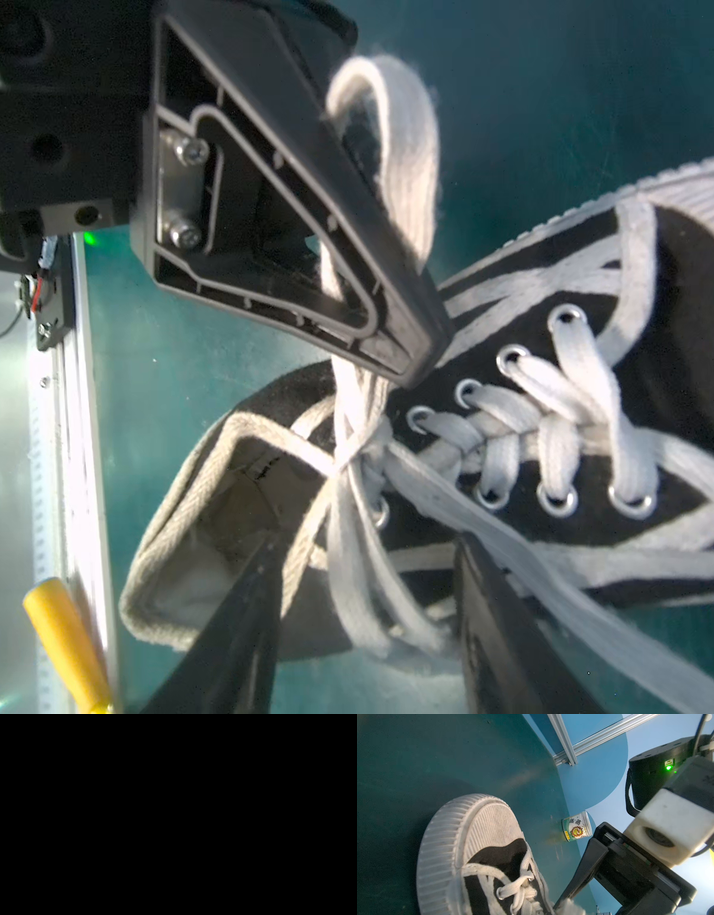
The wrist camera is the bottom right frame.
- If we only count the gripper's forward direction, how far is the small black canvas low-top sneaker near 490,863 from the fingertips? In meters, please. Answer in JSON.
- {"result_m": 0.019}
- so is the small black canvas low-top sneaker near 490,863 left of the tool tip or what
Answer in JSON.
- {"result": true}
